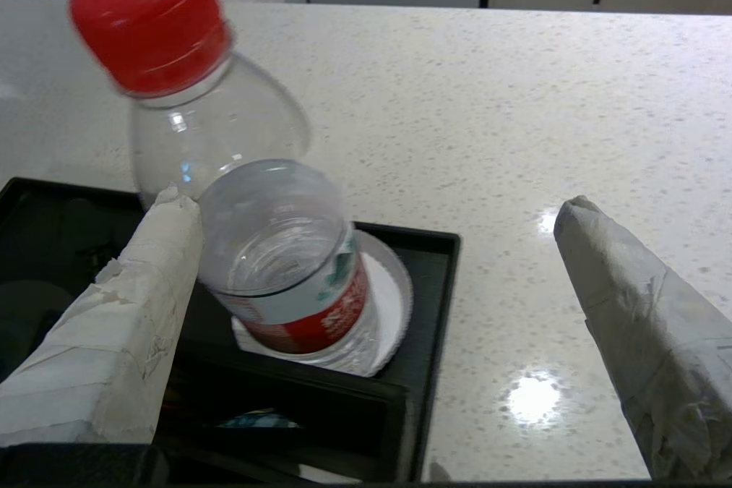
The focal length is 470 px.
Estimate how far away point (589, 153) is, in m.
0.32
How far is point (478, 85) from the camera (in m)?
0.37
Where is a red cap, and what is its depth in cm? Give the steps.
Location: (153, 29)
Endpoints: (84, 40), (230, 40)
Size in pixels = 230 - 84 = 146 px
Actual size ≈ 3.4 cm
Distance from the camera = focal length * actual size / size in pixels = 470 * 3.4 / 146 = 10.9 cm
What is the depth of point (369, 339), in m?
0.23
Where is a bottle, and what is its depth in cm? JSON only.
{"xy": [217, 121], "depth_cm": 12.6}
